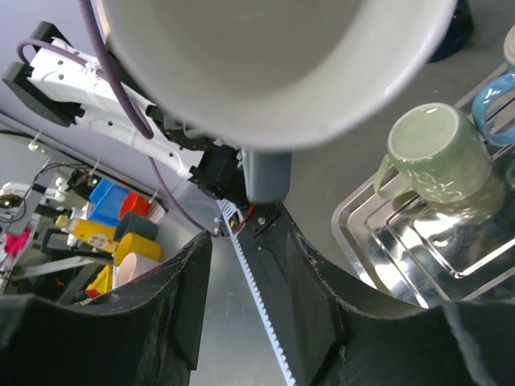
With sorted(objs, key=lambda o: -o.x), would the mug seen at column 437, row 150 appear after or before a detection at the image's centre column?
before

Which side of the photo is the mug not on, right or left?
left

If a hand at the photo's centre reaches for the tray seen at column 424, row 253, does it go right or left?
right

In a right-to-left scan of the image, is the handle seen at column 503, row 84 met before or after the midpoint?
before

